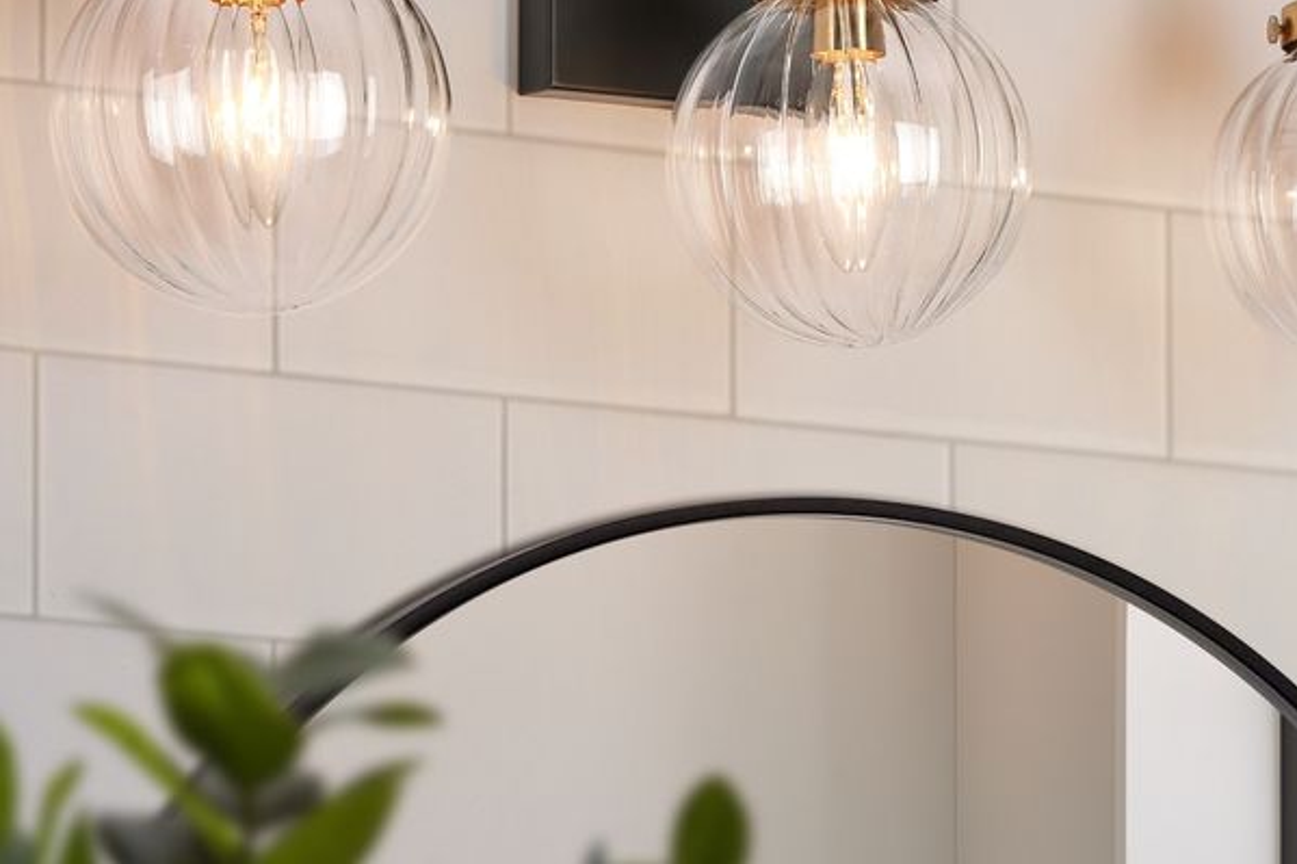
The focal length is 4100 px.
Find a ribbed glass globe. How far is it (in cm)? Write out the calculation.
Pixel: (252, 115)
Opposite edges: (57, 81), (442, 146)
Span in the image = sqrt((442 - 57)^2 + (146 - 81)^2) = 390 px
True span: about 14.9 cm
Distance from the camera = focal length * true span / span in the image = 4100 * 14.9 / 390 = 156.6 cm
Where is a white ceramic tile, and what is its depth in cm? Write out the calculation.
Pixel: (256, 494)
Opposite edges: (40, 490), (494, 499)
Span in the image = sqrt((494 - 40)^2 + (499 - 490)^2) = 454 px
True span: about 18.3 cm
Distance from the camera = focal length * true span / span in the image = 4100 * 18.3 / 454 = 165.3 cm
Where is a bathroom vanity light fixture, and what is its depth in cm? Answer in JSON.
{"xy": [791, 105], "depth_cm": 162.0}
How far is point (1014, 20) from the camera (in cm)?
179.4
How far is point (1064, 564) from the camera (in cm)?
173.5
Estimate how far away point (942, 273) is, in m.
1.642
